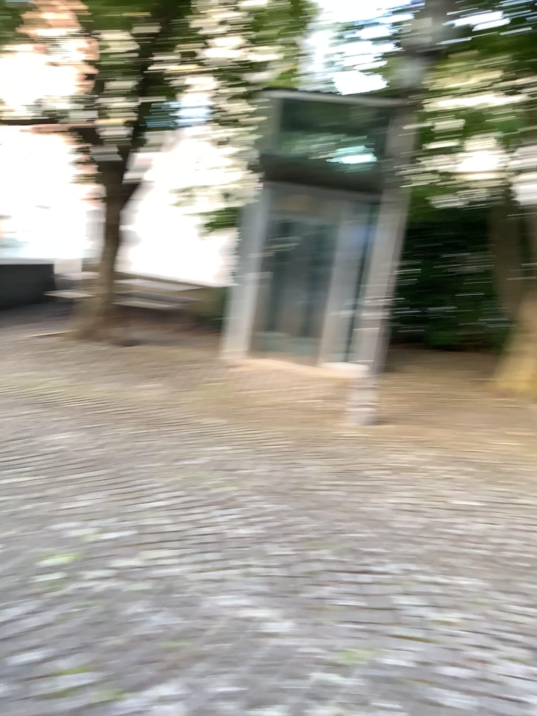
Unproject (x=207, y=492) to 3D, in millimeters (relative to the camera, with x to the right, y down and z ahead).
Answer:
(-340, 799, 3334)

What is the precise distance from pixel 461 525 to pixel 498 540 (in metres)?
0.20

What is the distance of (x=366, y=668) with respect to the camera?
191cm

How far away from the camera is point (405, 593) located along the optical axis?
2.38 m

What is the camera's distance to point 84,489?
3.24 m

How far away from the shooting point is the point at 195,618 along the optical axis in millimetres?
2105

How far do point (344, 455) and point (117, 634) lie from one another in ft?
8.14

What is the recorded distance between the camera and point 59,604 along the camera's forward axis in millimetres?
2135

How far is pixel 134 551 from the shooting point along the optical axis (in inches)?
101

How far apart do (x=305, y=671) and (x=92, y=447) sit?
2491 mm

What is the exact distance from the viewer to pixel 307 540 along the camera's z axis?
2.80 meters

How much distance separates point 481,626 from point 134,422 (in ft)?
10.2

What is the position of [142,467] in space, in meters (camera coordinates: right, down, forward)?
(-0.77, 0.73, 3.68)

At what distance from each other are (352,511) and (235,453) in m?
1.16

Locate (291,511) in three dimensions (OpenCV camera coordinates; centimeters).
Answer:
(12, 85, 313)

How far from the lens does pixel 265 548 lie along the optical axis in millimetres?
2682

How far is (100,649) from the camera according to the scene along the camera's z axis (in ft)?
6.24
